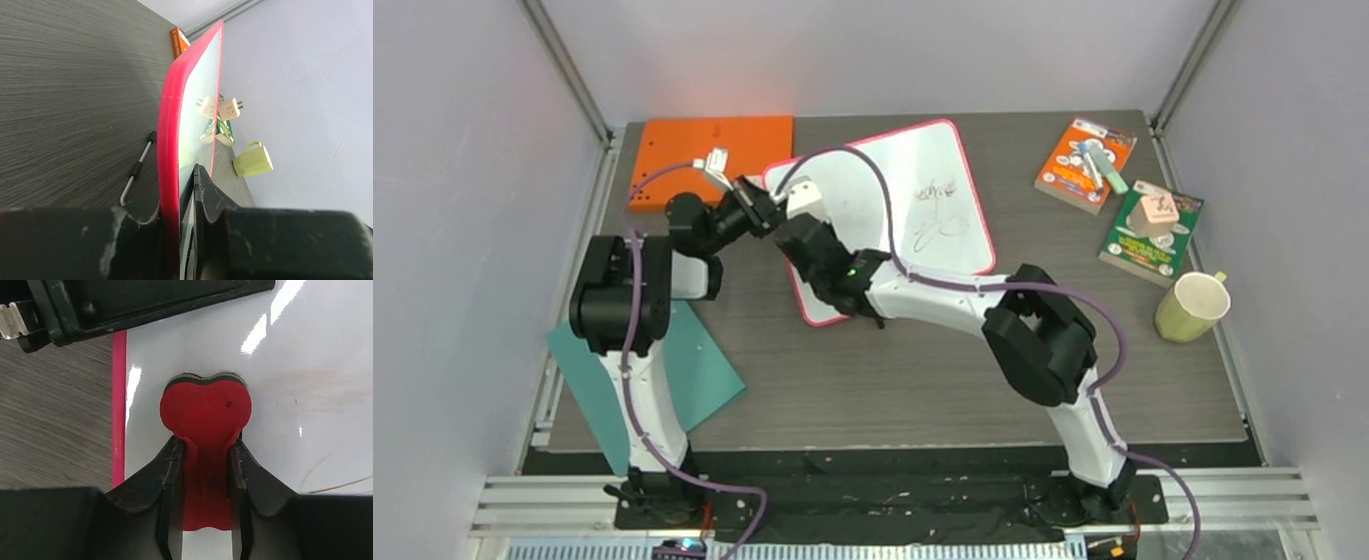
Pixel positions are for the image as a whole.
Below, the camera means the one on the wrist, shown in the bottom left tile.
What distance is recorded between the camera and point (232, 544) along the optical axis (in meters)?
0.18

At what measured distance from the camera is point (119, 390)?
147mm

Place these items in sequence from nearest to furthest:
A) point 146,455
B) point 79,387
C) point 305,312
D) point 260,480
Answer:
point 260,480 < point 305,312 < point 146,455 < point 79,387

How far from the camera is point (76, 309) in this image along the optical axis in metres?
0.10

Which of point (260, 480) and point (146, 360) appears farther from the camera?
point (146, 360)

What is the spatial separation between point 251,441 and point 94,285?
3.76 inches

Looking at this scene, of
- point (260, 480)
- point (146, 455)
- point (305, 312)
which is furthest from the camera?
point (146, 455)

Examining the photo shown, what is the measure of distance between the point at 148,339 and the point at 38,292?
47 millimetres

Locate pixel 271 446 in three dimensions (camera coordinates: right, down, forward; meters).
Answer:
(0.042, 0.013, 0.153)

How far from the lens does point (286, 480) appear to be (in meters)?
0.16

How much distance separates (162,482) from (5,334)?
0.06m

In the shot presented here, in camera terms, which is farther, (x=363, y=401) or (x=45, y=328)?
(x=363, y=401)

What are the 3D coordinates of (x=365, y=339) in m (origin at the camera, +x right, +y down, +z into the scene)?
(0.077, -0.035, 0.127)

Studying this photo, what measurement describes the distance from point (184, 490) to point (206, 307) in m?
0.08

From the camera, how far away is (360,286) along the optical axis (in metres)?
0.12

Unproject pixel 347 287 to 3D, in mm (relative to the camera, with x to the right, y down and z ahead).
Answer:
(65, -53, 119)

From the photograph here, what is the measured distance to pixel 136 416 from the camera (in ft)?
0.50

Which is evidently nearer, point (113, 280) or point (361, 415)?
point (113, 280)

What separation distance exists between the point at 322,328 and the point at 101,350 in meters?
0.18

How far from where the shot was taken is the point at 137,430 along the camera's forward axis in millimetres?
155

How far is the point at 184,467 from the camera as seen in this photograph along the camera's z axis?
0.13 m

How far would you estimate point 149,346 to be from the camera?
13.6cm

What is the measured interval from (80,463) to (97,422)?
3.3 centimetres
